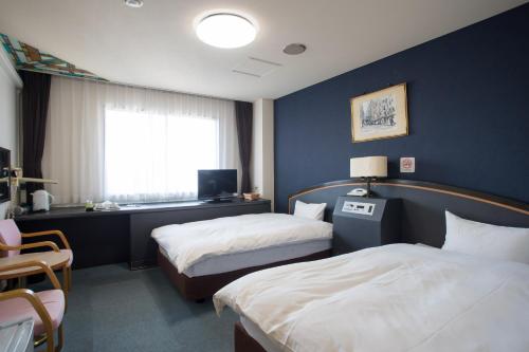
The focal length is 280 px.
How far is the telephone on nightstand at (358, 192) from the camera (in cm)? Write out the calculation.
Edges: (347, 193), (367, 193)
Actual span ≈ 23.8 cm
Span in the image = 367 − 347 = 20 px
Distance from the camera = focal length × actual span / span in the image = 280 × 23.8 / 20 = 333.2 cm
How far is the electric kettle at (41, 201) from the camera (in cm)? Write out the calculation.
Edges: (41, 189), (41, 211)
Actual span ≈ 25.6 cm
Span in the image = 211 − 189 = 22 px
Distance from the camera = focal length × actual span / span in the image = 280 × 25.6 / 22 = 325.8 cm
